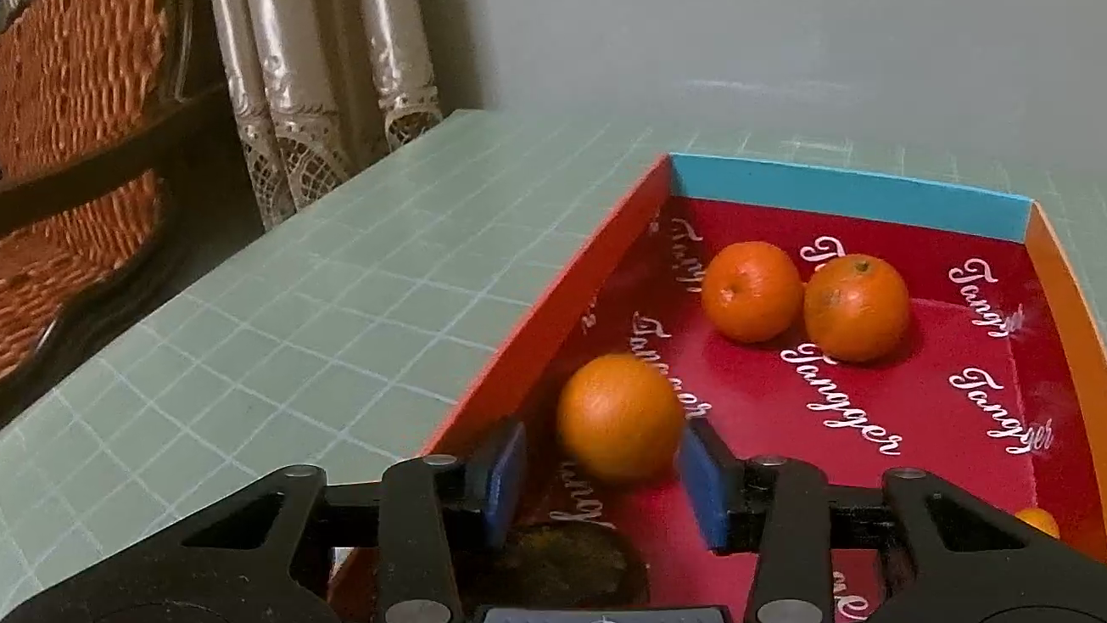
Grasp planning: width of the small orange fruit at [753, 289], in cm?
roughly 3.8 centimetres
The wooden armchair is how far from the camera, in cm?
roughly 51.2 centimetres
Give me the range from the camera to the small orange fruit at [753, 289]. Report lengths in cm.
roughly 22.9 centimetres
